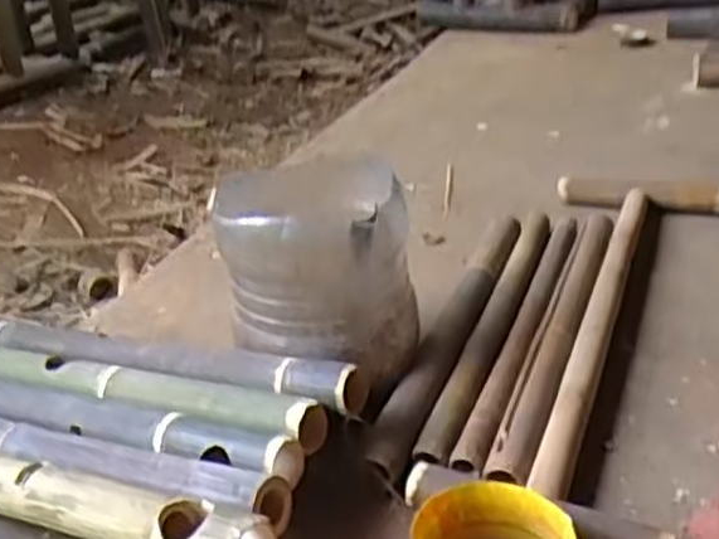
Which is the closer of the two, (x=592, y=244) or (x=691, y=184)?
(x=592, y=244)

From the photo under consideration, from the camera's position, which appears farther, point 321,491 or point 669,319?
point 669,319

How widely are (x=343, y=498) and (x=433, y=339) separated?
27.0cm

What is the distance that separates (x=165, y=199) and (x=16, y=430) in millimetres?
1209

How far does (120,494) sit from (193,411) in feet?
0.571

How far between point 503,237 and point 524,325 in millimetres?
233

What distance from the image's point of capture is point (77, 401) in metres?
1.059

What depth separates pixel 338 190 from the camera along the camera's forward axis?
120.6cm

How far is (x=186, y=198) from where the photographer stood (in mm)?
2179

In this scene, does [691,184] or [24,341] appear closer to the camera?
[24,341]

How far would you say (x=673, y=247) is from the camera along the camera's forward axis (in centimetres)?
139.7

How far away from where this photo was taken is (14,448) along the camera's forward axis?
1023 mm

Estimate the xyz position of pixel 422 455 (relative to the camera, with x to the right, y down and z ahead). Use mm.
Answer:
(69, 205, 1011)

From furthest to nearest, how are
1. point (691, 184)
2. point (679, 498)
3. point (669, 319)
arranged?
1. point (691, 184)
2. point (669, 319)
3. point (679, 498)

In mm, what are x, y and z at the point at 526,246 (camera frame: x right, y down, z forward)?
(258, -36, 1417)

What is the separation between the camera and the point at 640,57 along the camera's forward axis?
6.957 feet

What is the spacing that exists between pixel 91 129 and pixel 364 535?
2.026 metres

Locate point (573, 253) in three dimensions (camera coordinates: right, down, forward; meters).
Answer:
(0.321, -0.024, 1.380)

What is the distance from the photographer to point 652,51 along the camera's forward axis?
209.9 centimetres

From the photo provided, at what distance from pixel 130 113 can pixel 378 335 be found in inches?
76.41

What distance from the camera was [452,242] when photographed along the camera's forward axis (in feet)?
4.969

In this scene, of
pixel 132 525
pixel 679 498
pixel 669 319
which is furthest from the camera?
pixel 669 319

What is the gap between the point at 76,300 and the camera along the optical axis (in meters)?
1.861
